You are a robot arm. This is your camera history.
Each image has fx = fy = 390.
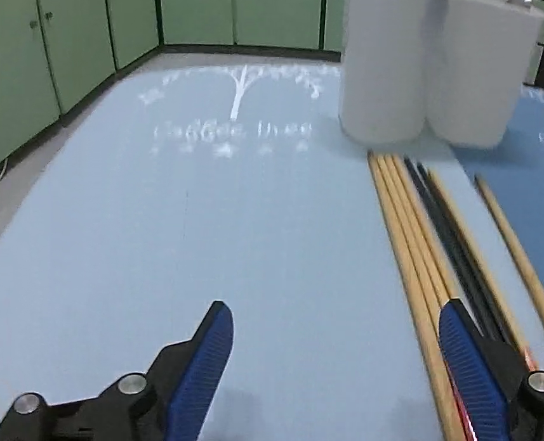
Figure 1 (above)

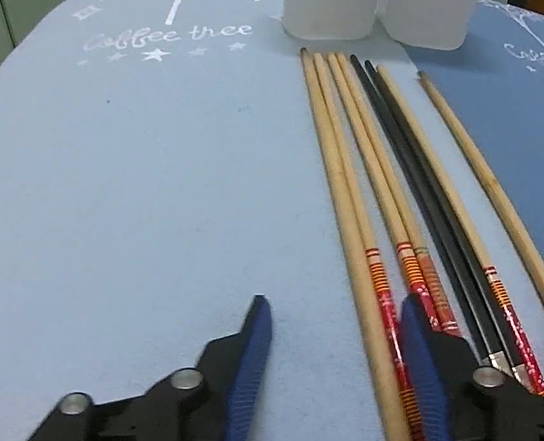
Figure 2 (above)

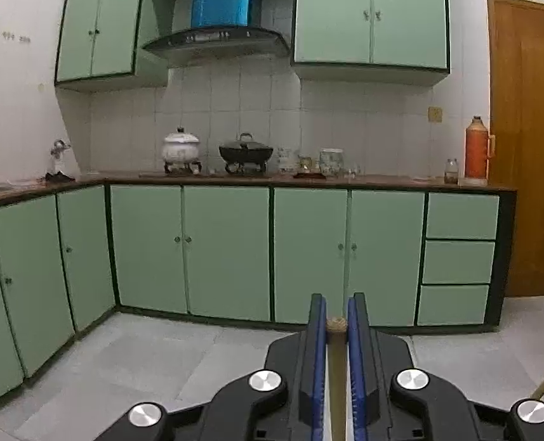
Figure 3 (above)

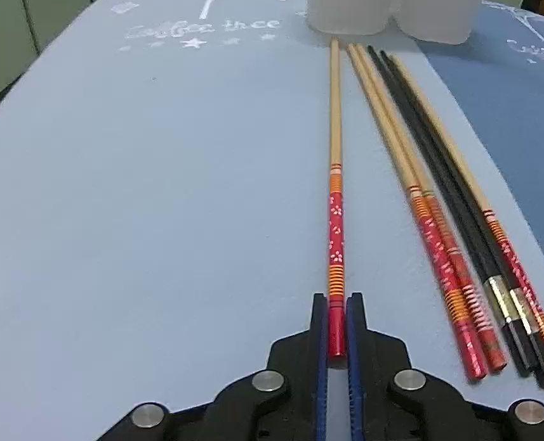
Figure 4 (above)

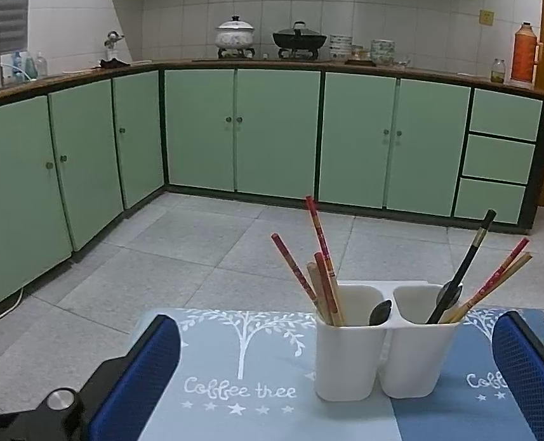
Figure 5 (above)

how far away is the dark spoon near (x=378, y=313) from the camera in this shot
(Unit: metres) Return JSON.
{"value_m": 0.36}
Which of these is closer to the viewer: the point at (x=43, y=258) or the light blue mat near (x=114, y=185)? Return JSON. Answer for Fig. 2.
{"value": "point at (x=43, y=258)"}
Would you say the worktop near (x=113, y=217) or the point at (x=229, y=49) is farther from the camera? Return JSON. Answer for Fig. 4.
{"value": "point at (x=229, y=49)"}
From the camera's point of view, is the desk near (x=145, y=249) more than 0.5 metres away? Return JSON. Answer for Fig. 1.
{"value": false}
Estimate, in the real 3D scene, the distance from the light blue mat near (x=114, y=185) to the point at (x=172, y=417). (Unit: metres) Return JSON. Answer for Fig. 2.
{"value_m": 0.12}
